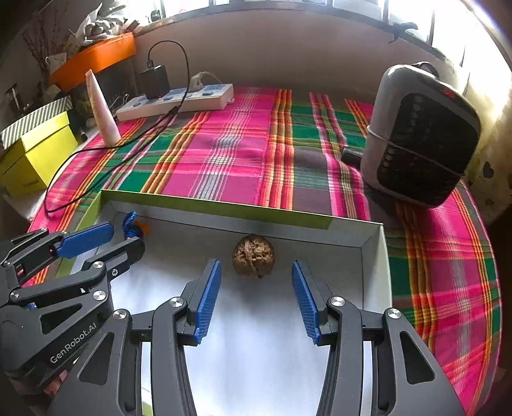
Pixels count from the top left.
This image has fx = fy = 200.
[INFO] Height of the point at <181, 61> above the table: 7 cm
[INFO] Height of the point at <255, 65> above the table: 4 cm
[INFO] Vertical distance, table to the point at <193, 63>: 6 cm
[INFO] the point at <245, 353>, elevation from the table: 0 cm
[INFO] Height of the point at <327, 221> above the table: 3 cm
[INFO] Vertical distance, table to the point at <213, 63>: 5 cm
